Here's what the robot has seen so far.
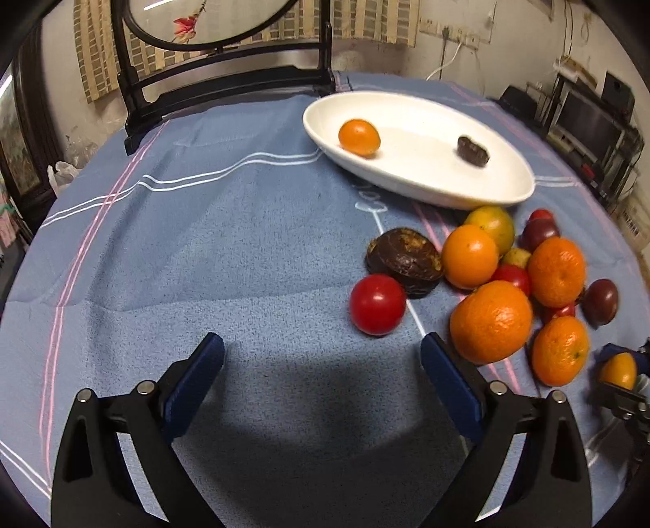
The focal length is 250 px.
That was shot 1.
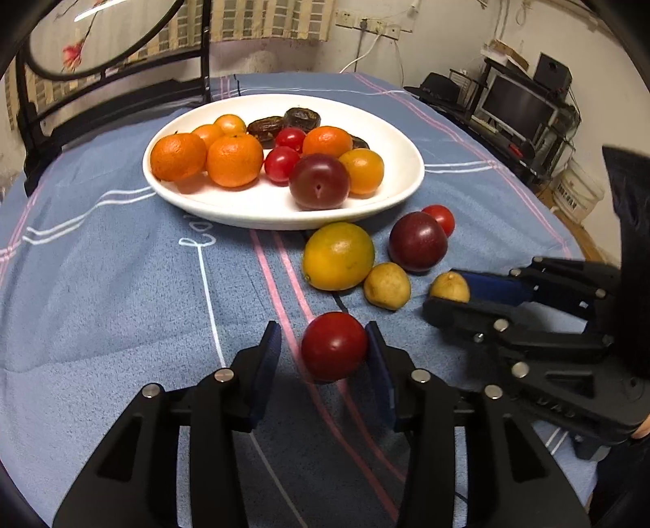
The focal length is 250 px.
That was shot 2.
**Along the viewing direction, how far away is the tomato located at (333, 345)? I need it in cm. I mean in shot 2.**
It's about 10.0 centimeters away.

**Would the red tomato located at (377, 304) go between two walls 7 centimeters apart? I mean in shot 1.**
Yes

